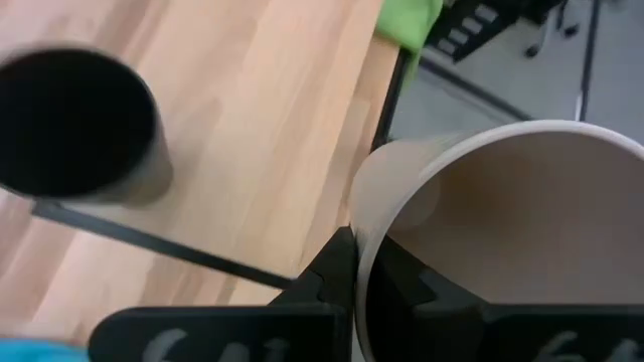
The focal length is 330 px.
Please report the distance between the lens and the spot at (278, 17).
Roughly 33.5cm.
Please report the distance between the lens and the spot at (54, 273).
Roughly 36.3cm.
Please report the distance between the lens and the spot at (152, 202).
Roughly 27.2cm.
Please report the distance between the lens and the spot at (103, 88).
Roughly 17.2cm.
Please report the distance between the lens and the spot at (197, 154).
Roughly 29.0cm.
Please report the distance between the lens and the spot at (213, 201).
Roughly 28.9cm.
